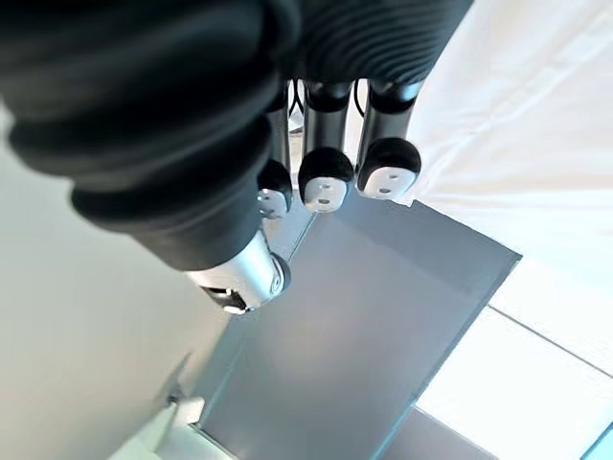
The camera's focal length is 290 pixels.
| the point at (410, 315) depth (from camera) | 1.179 meters |
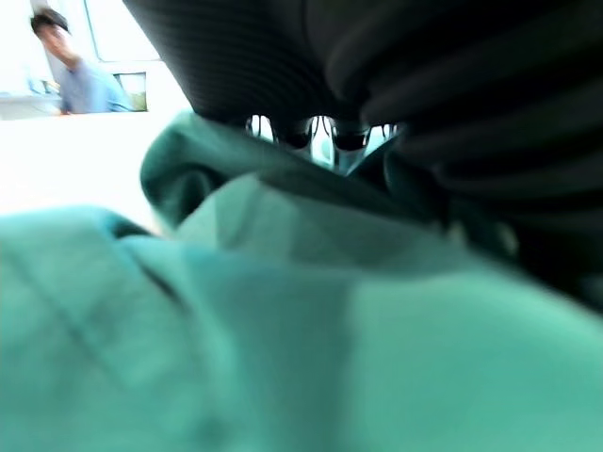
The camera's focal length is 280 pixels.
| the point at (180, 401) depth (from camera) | 0.064 meters |
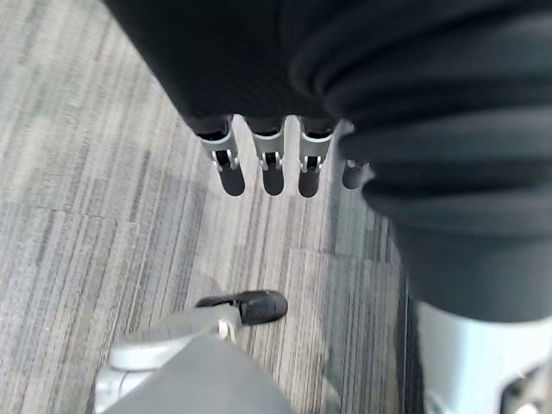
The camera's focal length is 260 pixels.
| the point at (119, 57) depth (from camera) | 0.561 meters |
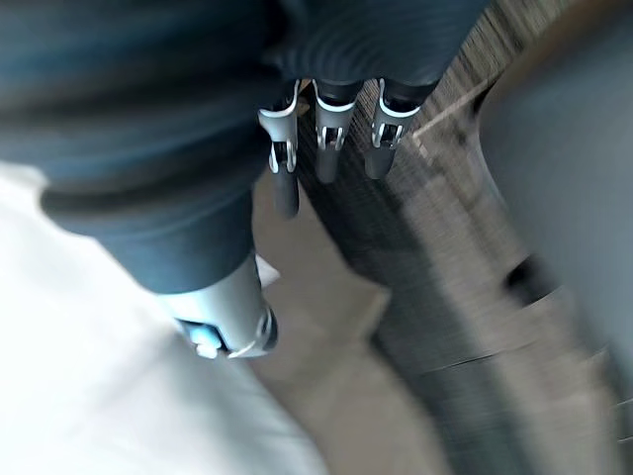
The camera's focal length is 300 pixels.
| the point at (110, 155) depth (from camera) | 0.062 meters |
